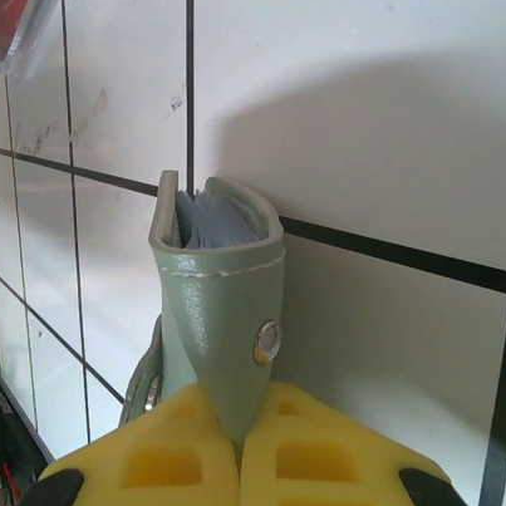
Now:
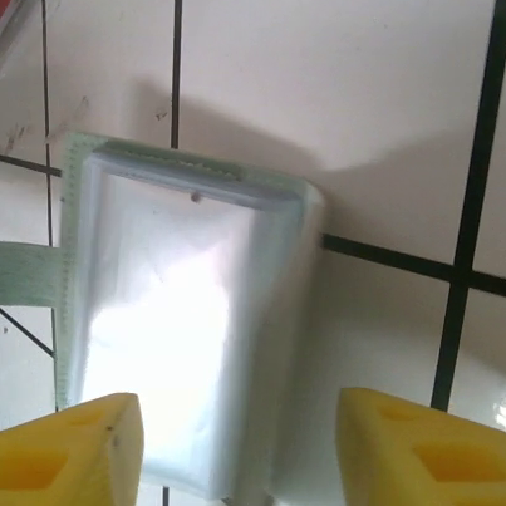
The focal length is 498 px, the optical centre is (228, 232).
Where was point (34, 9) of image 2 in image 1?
[54, 2]
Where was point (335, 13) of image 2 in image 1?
out of view
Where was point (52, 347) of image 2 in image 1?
[81, 353]
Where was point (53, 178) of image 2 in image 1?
[76, 178]
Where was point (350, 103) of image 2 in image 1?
[382, 75]
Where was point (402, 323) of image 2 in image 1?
[450, 342]
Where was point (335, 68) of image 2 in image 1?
[363, 34]
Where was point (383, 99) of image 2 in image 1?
[422, 67]
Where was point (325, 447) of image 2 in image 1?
hidden
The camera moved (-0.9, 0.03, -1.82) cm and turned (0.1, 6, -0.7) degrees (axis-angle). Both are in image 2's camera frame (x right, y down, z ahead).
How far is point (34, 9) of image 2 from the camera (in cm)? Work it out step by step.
Match in image 1: (54, 2)
Lens distortion: small
Without the rotation = (54, 2) rotated by (-0.1, -6, 0.7) degrees = (-4, -9)
Shift in x = -4 - 34 = -38 px
Pixels from centre = -4 - 228 = -232 px
Depth = (focal length * move right - pixels from centre * move ahead) / shift = (498 * (-0.9) - (-232) * (-1.82)) / (-38) = (-448.2 - 422.24) / (-38) = -870.44 / (-38) = 22.9 cm
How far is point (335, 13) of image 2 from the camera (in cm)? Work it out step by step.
Match in image 1: out of view, so can't triangulate
Depth by eye: about 11.8 cm
